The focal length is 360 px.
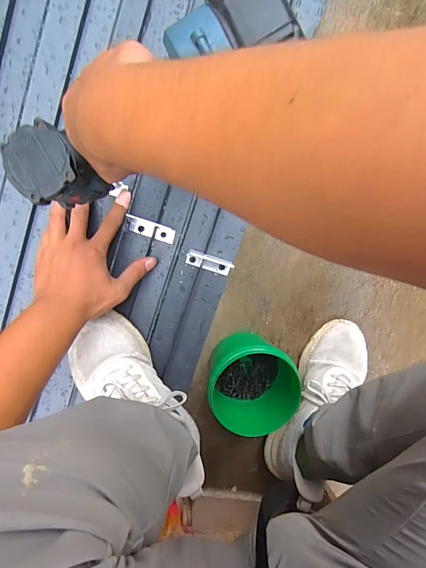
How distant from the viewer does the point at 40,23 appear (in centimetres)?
43.3

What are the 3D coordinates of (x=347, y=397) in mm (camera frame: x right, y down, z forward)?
(182, 153, 481)

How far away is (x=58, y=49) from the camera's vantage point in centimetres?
44.1

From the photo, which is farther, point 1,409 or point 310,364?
point 310,364

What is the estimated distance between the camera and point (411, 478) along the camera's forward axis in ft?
0.95

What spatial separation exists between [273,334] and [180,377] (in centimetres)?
16.9

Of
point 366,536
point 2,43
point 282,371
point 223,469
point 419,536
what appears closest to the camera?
point 419,536

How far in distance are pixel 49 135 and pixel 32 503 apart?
25.7cm

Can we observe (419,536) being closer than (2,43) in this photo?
Yes

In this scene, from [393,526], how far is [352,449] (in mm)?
155

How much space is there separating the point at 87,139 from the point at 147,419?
0.27 metres

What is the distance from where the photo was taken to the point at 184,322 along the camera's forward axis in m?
0.53

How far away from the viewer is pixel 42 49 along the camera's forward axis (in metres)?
0.44

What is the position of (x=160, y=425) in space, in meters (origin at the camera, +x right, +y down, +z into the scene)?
(-0.056, 0.153, 0.385)

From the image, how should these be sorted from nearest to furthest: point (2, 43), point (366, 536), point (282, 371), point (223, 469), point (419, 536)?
point (419, 536), point (366, 536), point (2, 43), point (282, 371), point (223, 469)

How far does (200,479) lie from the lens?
1.545ft

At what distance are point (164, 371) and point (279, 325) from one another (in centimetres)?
20.2

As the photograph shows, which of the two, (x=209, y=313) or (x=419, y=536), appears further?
(x=209, y=313)

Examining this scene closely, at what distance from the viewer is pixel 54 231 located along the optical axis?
43.7cm

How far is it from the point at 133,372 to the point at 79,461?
0.28 meters

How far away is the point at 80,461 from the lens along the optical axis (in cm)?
18.0

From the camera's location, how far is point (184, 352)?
1.774 feet

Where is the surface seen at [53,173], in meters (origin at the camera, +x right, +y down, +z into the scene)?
(-0.128, -0.089, 0.285)
